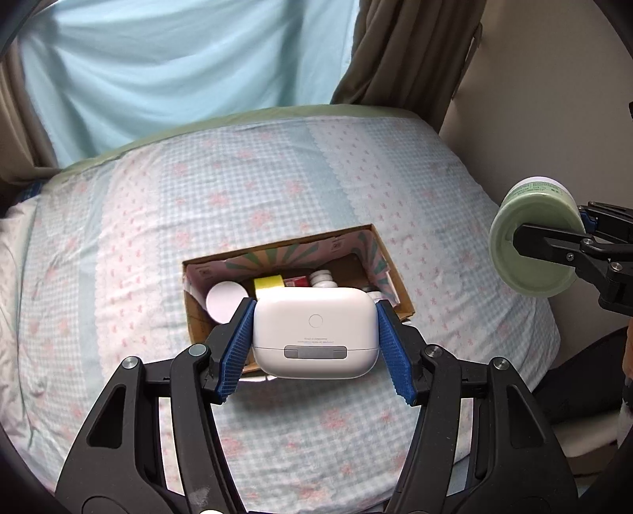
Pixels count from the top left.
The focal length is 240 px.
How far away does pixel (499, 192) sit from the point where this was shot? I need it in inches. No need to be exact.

28in.

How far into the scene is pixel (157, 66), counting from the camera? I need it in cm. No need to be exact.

54cm.

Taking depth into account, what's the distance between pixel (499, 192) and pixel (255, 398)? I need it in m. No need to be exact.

0.99m.

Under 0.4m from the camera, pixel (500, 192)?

Nope.

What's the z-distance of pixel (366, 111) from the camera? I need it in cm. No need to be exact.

75cm.

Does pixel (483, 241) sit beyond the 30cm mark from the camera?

Yep.

